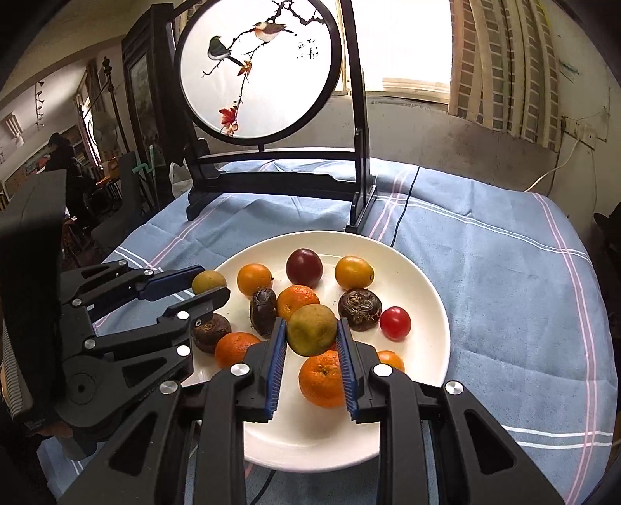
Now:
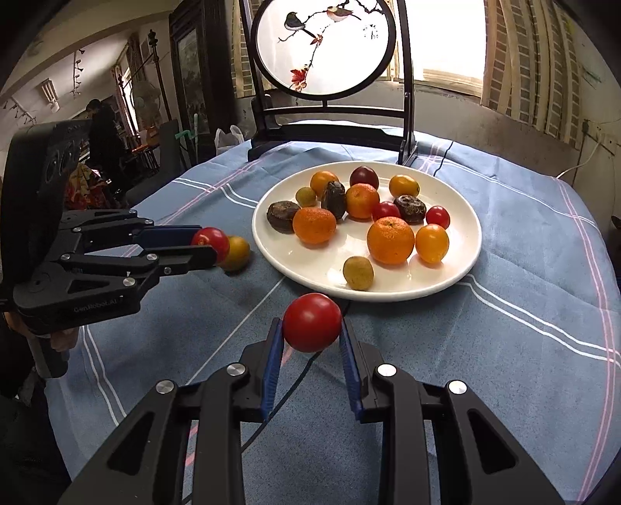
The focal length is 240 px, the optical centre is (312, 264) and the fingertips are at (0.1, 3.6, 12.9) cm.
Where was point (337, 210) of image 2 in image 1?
[266, 327]
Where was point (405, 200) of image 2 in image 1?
[353, 302]
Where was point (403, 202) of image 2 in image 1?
[351, 306]
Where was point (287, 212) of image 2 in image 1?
[209, 336]
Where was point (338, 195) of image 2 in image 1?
[265, 312]
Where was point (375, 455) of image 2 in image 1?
out of view
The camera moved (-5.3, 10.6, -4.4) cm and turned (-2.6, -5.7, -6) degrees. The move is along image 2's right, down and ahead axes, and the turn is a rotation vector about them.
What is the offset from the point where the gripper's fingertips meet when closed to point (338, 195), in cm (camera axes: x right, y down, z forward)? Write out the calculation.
Match in image 1: (265, 312)
Lens distortion: small
Corrected for the turn = (265, 312) rotated by (2.6, 5.7, 6) degrees = (286, 296)
Shift in y = 296 - 195 = 101 px
Pixels from centre = 296 - 264 = 32 px
Depth = (focal length * move down - pixels from centre * move ahead) / shift = (240 * 10.6 - 32 * (-4.4)) / 101 = (2544 - (-140.8)) / 101 = 2684.8 / 101 = 26.6 cm
Right of the camera ≈ 3.0 cm
Down from the camera ≈ -7.9 cm
Offset = (right, down, depth) - fingertips = (3.0, -7.9, 26.6) - (0.1, 3.6, 12.9) = (2.9, -11.5, 13.7) cm
Is that point where the fingertips would close? no
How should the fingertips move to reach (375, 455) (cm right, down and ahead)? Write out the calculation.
Match in image 1: out of view, so can't triangulate
Estimated depth ≈ 11.4 cm
Right of the camera ≈ 4.1 cm
Down from the camera ≈ 12.3 cm
Offset = (right, down, depth) - fingertips = (4.1, 12.3, 11.4) - (0.1, 3.6, 12.9) = (4.0, 8.7, -1.5) cm
Is that point where the fingertips would close? no
